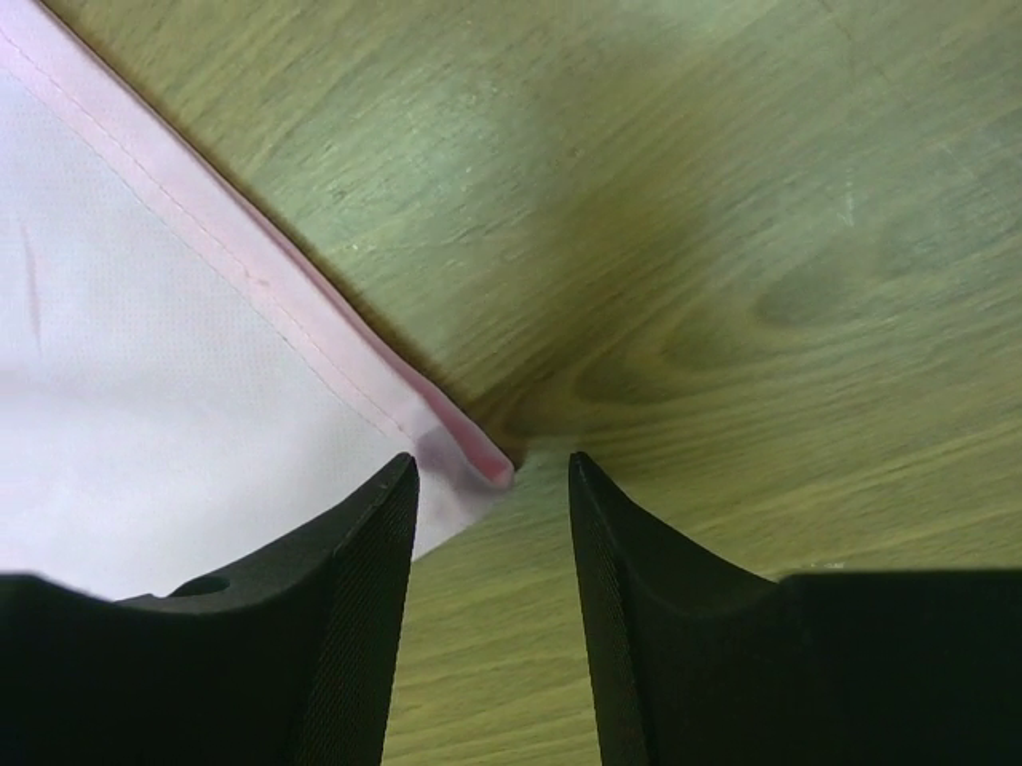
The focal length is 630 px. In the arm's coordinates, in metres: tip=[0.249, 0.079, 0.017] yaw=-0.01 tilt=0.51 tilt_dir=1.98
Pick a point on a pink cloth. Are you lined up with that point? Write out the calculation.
Pink cloth: at (197, 394)
Where the gripper would land: (493, 462)
Gap right in the picture ≈ -0.080 m
Gap up in the picture ≈ 0.011 m
Picture right, in the arm's axes = (cos(yaw), sin(yaw)) = (cos(-0.01), sin(-0.01)) = (1.000, -0.010)
Picture up, in the arm's axes = (-sin(yaw), cos(yaw)) = (0.010, 1.000)
Move = gap right · picture right + gap up · picture up = -0.080 · (1.000, -0.010) + 0.011 · (0.010, 1.000) = (-0.080, 0.012) m
New position = tip + move = (0.249, 0.079) + (-0.080, 0.012) = (0.169, 0.091) m
Length of the move = √((-0.080)² + 0.012²) = 0.081 m
Lined up (within 0.02 m)? 0.081 ≥ 0.02, so no
